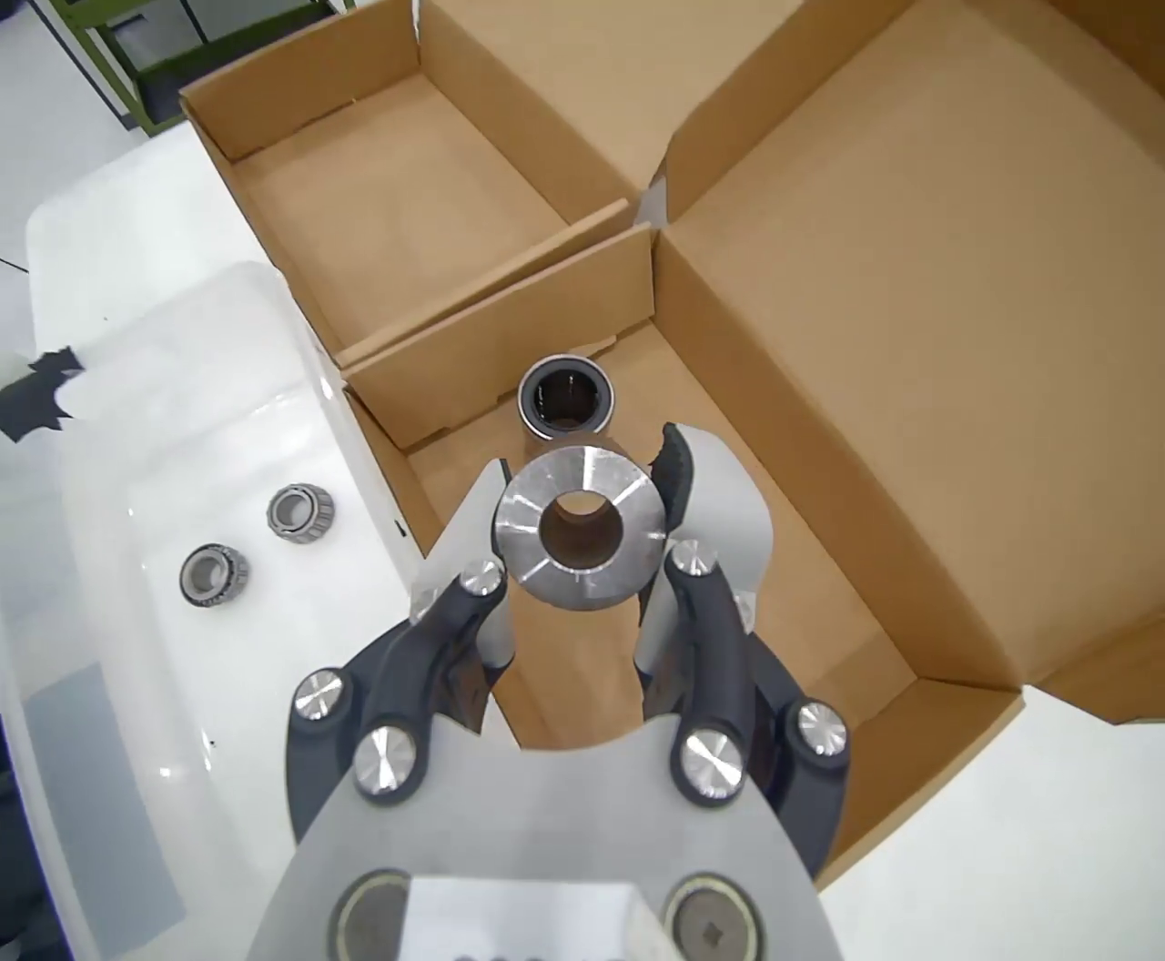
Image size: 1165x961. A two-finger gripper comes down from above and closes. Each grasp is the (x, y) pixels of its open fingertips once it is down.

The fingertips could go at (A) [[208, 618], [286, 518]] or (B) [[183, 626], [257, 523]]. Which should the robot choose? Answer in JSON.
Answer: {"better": "B", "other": "blocked"}

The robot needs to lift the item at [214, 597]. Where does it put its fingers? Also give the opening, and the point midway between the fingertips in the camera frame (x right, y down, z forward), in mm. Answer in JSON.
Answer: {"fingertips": [[211, 623], [230, 528]], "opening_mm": 59, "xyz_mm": [-220, 70, 269]}

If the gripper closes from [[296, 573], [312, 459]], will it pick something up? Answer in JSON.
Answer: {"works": true}

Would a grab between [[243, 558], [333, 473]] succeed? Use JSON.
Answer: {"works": false, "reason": "blocked"}

